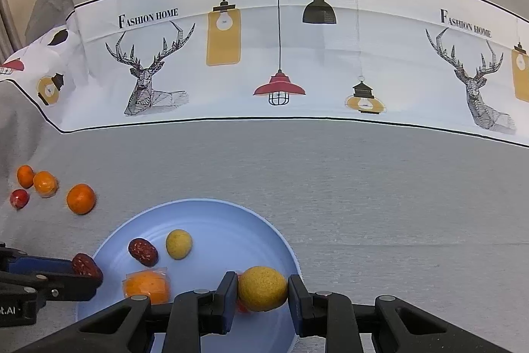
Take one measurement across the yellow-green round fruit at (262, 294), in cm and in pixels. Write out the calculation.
True size ~ 2.2 cm
Opposite edges: (262, 266), (262, 311)
Apparent size = 311 - 266 = 45 px
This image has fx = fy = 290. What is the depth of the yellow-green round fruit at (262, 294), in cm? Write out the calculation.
Depth = focal length * true size / apparent size = 290 * 2.2 / 45 = 14.2 cm
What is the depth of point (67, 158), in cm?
39.3
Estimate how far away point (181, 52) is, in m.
0.456
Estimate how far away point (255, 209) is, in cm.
30.2
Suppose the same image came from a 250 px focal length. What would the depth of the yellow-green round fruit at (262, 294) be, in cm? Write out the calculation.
Depth = focal length * true size / apparent size = 250 * 2.2 / 45 = 12.2 cm
